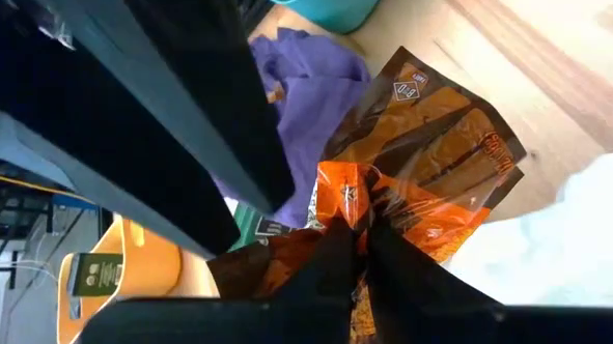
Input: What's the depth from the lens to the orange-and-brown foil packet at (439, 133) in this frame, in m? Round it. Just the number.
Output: 0.10
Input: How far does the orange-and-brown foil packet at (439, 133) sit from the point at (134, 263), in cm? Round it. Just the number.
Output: 40
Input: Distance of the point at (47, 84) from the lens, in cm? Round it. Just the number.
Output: 8
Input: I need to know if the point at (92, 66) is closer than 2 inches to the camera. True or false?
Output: False.
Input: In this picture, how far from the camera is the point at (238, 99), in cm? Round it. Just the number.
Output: 7
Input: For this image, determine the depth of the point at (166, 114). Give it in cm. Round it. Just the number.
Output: 7
